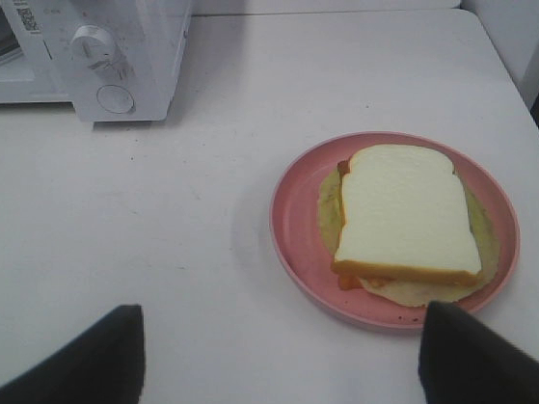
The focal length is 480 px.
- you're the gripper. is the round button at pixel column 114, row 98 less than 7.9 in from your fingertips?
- No.
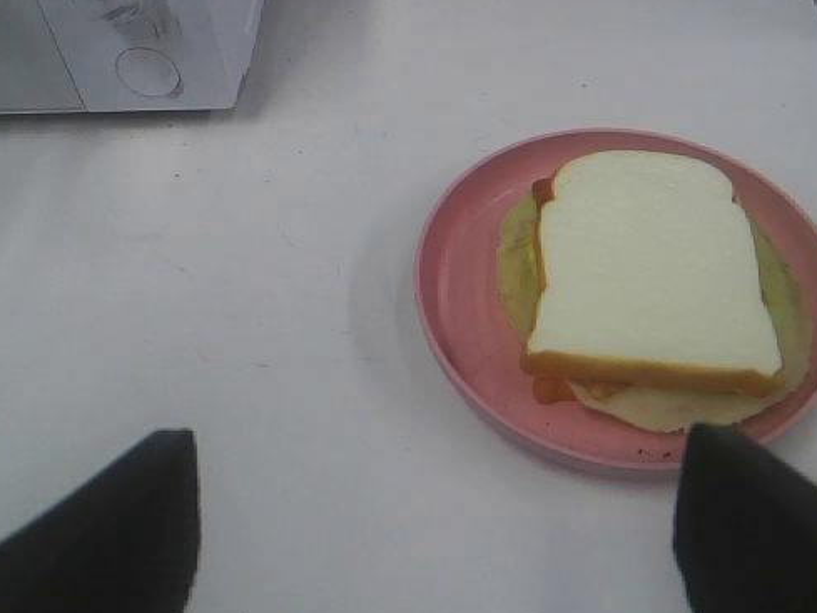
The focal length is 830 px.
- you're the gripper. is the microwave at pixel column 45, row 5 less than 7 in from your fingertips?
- No.
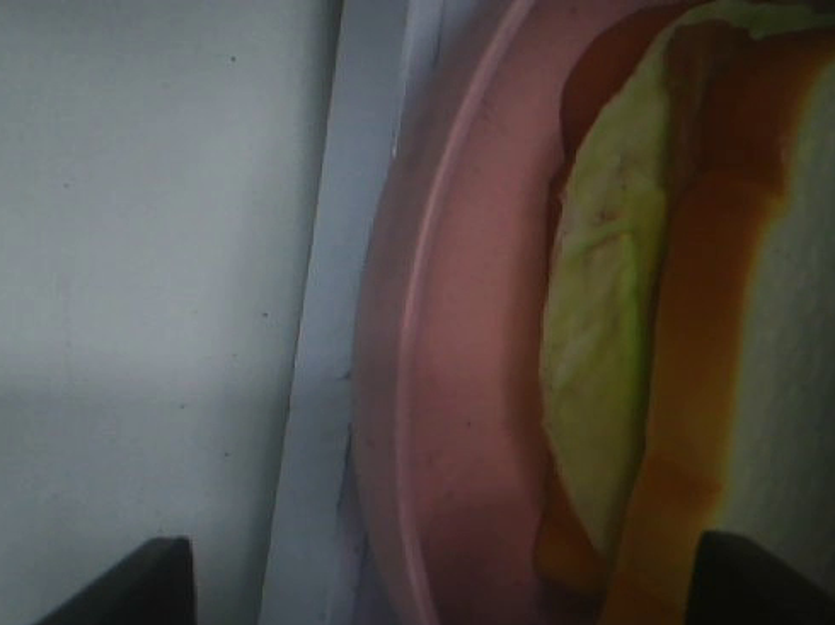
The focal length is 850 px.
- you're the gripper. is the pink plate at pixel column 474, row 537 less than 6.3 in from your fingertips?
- Yes.
